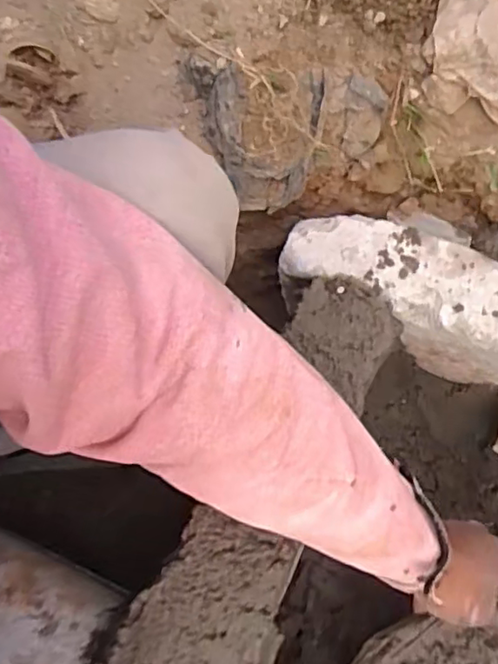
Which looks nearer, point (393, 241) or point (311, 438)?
point (311, 438)

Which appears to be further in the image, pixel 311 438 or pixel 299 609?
pixel 299 609

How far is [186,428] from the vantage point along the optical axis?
11.63 inches

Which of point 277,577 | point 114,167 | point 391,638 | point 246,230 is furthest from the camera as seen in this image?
point 246,230

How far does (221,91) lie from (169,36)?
0.073 meters

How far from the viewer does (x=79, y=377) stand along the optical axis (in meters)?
0.257

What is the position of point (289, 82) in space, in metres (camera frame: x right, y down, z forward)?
(0.034, -0.211, 0.472)

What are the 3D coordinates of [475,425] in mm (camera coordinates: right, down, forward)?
(255, 103, 653)

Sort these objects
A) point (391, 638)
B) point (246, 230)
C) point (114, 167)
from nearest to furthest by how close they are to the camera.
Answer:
point (114, 167) → point (391, 638) → point (246, 230)

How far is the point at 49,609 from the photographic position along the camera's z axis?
0.518m

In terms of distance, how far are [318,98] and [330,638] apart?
1.720 ft

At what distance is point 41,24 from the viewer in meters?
0.497

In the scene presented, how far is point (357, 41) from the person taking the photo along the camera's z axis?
469mm

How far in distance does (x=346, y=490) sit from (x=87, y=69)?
16.66 inches

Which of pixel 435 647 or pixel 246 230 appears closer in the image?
pixel 435 647

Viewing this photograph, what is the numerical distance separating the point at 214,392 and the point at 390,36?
0.357m

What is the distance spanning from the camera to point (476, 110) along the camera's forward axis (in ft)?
1.602

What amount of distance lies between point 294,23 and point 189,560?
16.76 inches

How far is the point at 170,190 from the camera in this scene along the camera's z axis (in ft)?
0.986

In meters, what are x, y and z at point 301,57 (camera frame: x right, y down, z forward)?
(0.044, -0.236, 0.478)

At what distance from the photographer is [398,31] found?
1.516ft

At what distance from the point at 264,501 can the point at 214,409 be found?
7.5 cm

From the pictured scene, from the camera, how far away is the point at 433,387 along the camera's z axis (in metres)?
0.641
